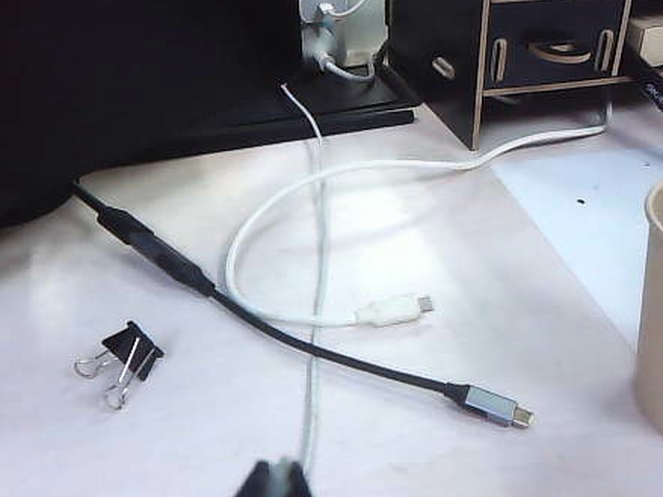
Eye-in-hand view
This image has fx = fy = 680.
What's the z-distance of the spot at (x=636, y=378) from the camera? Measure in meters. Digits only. 0.295
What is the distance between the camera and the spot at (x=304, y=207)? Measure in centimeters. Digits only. 44.0
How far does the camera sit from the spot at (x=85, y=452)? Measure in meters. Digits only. 0.287
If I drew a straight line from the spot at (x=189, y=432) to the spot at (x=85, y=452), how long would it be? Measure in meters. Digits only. 0.041
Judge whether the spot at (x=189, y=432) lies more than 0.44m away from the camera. No
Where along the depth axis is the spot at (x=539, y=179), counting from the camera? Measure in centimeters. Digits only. 45.9
